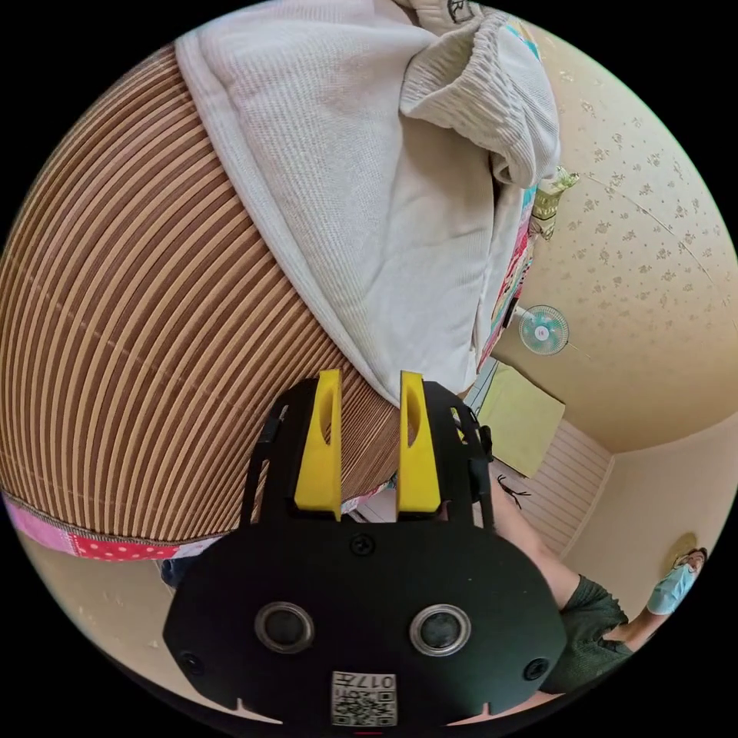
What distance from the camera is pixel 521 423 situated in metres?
2.057

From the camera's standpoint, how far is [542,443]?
1950 millimetres

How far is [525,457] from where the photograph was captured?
1.983 m

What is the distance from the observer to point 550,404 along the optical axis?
78.22 inches

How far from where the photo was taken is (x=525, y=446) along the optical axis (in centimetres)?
200.5

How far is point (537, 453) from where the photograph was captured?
1949 millimetres

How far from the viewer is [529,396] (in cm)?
207.6

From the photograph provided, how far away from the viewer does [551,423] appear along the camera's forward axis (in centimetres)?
195.6
